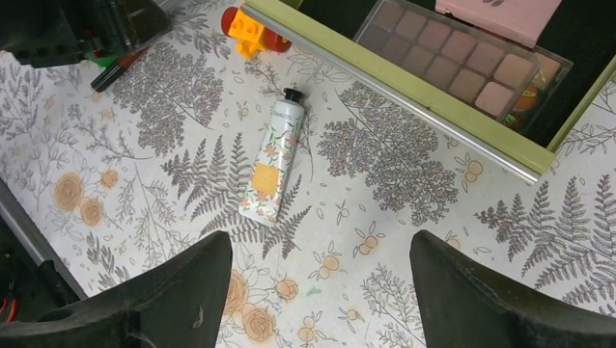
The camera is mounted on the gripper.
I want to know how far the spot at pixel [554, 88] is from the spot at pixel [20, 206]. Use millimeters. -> about 530mm
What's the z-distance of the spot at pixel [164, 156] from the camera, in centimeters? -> about 40.6cm
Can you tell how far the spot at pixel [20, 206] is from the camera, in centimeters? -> about 47.0cm
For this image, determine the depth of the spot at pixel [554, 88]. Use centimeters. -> about 26.9cm
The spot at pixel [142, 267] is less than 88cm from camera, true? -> yes
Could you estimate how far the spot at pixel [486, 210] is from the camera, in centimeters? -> about 29.8cm
